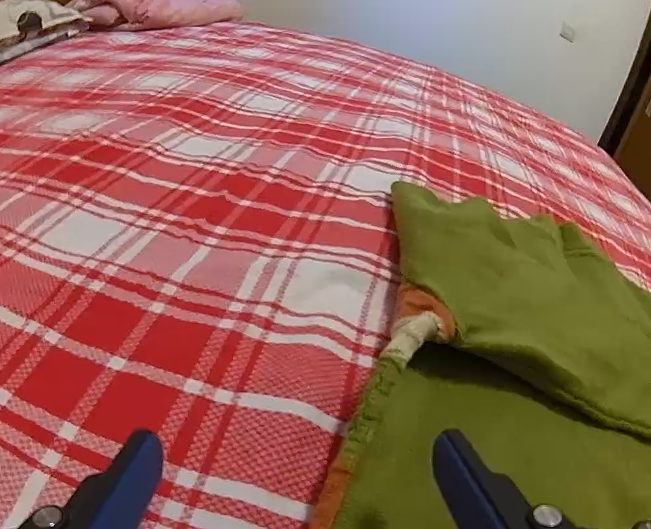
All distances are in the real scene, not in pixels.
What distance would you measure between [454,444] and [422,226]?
179mm

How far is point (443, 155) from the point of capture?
0.449m

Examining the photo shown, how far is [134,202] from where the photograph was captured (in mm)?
262

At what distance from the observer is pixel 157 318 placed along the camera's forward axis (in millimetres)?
184

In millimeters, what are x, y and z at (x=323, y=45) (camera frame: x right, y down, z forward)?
(6, -627, 1017)

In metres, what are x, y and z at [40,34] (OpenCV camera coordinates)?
(-0.678, -0.618, 0.689)

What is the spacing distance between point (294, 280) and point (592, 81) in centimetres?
246.4

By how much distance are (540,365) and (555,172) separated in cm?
51.9

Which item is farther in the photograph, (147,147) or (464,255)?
(147,147)

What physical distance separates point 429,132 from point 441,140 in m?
0.024

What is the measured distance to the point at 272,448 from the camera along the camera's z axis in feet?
0.467

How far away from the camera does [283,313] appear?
0.204 meters

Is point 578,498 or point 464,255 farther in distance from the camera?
point 464,255

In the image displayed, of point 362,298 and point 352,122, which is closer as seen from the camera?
point 362,298

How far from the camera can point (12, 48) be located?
61.9 cm

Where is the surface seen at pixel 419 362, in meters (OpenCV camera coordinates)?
(0.046, 0.046, 0.186)

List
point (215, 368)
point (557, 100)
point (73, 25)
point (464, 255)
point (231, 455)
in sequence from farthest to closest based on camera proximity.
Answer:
point (557, 100), point (73, 25), point (464, 255), point (215, 368), point (231, 455)

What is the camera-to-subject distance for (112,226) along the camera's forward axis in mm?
235

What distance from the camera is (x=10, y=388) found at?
0.416ft

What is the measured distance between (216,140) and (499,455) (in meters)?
0.354

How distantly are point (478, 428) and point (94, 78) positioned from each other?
654 mm

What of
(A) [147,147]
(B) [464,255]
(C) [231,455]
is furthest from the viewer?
(A) [147,147]

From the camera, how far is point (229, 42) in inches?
32.30
